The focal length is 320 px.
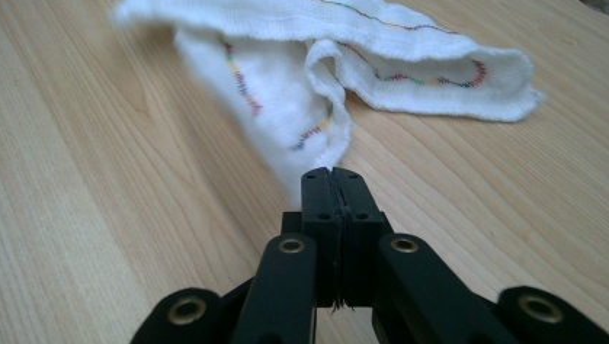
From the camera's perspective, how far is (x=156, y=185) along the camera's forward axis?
0.474 ft

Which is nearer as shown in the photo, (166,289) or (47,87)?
(166,289)

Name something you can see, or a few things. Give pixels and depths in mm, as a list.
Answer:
- cloth (323, 84): 166 mm

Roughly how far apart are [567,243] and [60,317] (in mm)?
224

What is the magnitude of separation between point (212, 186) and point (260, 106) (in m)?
0.049

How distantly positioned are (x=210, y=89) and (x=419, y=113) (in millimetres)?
123

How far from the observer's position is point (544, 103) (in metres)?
0.209

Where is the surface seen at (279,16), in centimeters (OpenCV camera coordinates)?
(-1.3, -8.3, 16.8)

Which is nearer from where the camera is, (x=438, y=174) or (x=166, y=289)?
(x=166, y=289)

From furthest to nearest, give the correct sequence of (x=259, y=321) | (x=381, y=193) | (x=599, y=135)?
(x=599, y=135) → (x=381, y=193) → (x=259, y=321)

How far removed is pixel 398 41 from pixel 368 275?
0.145 metres

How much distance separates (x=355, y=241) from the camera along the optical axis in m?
0.074

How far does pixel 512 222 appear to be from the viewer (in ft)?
0.519

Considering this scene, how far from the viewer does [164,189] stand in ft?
0.472

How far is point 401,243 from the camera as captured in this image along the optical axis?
0.070 meters

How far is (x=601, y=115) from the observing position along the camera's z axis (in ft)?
0.687

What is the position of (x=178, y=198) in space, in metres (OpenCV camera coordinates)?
(-0.057, 0.012, 0.143)

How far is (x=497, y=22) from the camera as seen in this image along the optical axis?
0.254 m
